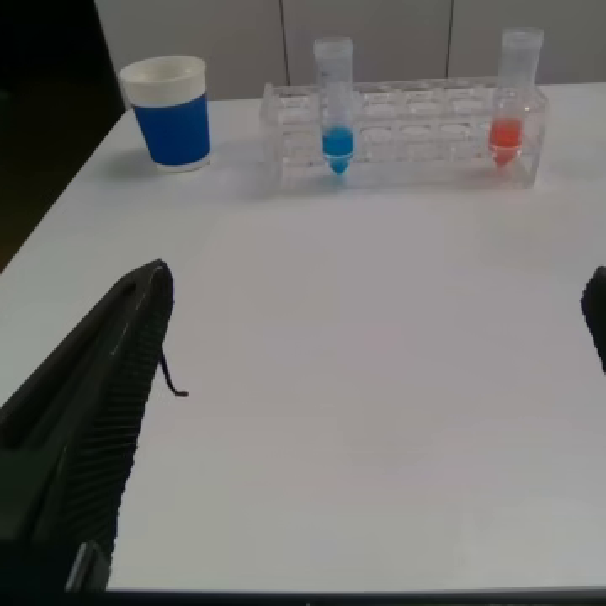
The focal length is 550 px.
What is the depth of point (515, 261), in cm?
40.0
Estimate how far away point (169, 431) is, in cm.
30.3
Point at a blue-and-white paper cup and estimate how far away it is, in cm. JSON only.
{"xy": [162, 81], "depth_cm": 47.0}
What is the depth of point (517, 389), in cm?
31.2
